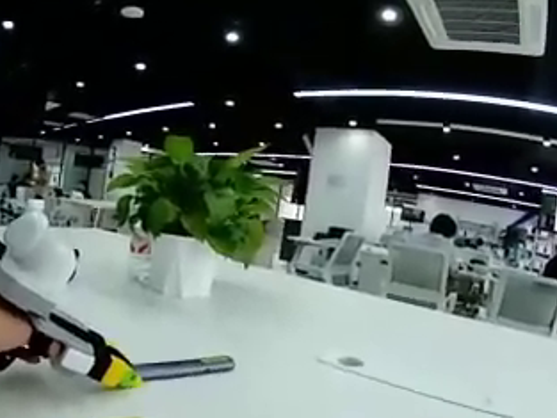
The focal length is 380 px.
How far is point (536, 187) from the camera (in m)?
4.47
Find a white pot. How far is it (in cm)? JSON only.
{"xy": [182, 271], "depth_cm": 74.8}
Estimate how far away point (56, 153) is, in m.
4.99
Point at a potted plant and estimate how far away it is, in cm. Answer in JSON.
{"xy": [201, 205], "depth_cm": 67.5}
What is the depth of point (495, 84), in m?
2.99
